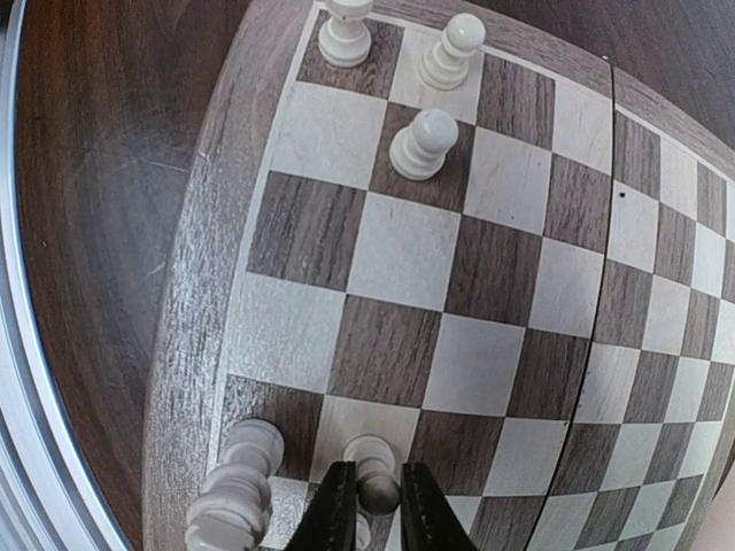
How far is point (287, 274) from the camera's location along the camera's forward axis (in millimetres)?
110

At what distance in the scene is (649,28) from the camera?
16.4 cm

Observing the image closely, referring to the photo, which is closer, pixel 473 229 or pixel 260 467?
pixel 260 467

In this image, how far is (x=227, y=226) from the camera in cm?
10.8

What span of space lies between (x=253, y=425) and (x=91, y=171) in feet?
0.378

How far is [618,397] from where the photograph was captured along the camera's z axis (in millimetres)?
125

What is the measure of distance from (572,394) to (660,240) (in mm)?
74

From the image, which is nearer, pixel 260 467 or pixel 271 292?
pixel 260 467

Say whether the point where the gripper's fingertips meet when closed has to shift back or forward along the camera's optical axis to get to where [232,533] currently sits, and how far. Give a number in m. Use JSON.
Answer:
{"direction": "back", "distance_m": 0.034}

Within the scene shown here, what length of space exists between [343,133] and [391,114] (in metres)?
0.016

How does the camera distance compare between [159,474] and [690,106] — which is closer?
[159,474]

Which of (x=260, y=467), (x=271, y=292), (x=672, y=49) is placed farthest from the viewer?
(x=672, y=49)

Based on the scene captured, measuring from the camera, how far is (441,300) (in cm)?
11.6

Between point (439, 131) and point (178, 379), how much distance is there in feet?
0.331

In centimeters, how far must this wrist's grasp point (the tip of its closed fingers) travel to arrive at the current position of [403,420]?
2.5

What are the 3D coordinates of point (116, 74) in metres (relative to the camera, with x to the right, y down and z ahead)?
(-0.107, -0.083, 0.124)

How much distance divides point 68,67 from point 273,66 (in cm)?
10.8

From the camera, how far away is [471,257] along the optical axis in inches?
4.61

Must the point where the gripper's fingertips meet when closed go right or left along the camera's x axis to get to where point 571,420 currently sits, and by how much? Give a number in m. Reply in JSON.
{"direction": "right", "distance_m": 0.070}

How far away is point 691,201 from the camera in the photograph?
13.4 cm

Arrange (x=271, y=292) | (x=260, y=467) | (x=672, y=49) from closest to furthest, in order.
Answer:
1. (x=260, y=467)
2. (x=271, y=292)
3. (x=672, y=49)

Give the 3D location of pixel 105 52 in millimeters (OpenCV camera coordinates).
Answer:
(-116, -96, 123)

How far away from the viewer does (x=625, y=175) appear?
0.127m

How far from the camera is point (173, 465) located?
0.340ft

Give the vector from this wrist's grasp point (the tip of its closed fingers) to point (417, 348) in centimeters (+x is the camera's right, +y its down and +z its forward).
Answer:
(1.2, -3.2, 2.2)

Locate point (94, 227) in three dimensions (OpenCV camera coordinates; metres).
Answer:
(-0.107, -0.017, 0.123)

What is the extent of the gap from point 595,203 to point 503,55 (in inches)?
2.48
